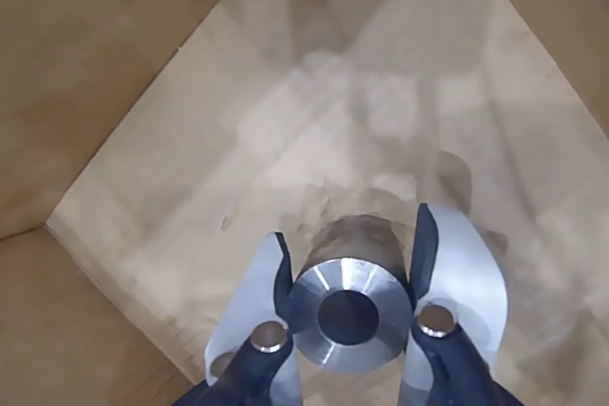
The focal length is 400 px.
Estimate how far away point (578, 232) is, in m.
0.151
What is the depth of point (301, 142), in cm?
16.1
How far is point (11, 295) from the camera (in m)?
0.169
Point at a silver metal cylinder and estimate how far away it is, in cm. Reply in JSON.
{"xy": [349, 297], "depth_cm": 11.0}
